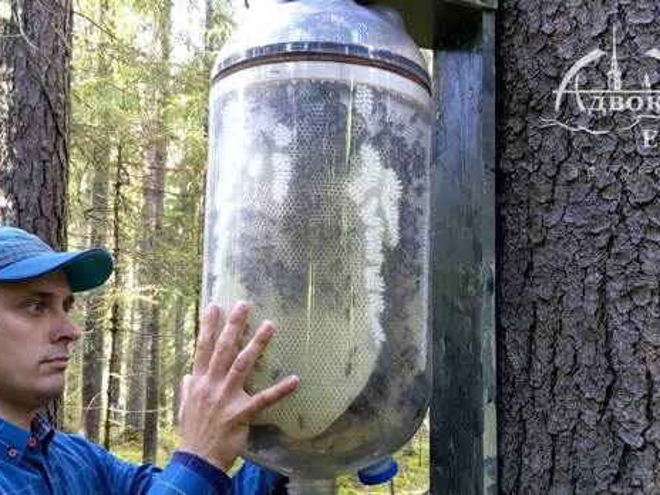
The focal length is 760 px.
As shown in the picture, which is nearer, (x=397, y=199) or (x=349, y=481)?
(x=397, y=199)

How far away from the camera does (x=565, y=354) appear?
3.99ft

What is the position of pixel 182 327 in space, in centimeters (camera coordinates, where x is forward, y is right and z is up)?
(1249, -243, -133)

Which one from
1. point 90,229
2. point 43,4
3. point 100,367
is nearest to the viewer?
point 43,4

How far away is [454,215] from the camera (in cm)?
140

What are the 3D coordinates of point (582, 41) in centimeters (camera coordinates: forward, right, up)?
(126, 42, 34)

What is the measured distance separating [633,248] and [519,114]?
1.01 ft

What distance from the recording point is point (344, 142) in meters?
1.16

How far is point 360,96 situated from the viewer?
1.18 metres

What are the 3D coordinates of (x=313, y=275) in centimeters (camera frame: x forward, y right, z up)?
(112, -2, -4)

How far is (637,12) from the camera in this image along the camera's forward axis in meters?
1.23

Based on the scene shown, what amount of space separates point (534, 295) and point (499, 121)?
318mm

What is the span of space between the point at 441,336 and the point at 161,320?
422 inches

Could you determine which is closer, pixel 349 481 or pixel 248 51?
pixel 248 51

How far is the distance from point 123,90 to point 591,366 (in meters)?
6.00

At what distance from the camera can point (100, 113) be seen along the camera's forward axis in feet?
21.3

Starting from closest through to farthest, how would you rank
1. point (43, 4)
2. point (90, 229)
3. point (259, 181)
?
point (259, 181) < point (43, 4) < point (90, 229)

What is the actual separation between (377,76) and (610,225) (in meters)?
0.44

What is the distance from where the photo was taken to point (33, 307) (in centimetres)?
169

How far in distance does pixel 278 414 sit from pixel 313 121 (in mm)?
444

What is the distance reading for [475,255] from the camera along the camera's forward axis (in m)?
1.33

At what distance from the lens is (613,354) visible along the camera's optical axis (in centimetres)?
117

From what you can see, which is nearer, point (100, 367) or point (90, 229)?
point (90, 229)
